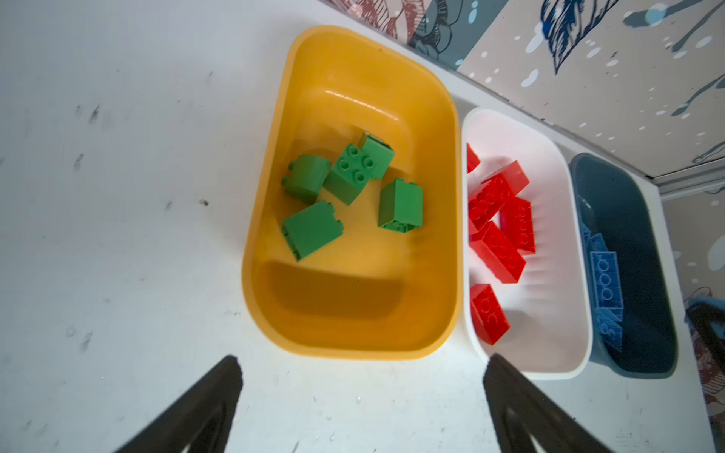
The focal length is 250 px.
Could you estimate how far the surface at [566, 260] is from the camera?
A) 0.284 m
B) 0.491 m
A
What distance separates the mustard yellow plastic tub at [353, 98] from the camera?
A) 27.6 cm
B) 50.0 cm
A
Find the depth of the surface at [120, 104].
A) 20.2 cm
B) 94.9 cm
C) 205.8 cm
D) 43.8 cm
A
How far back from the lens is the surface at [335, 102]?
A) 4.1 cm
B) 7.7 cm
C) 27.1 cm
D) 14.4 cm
C
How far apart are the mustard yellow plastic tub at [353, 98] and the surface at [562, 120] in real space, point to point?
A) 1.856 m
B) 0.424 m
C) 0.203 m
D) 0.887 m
B
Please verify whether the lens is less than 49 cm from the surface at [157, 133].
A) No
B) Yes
B
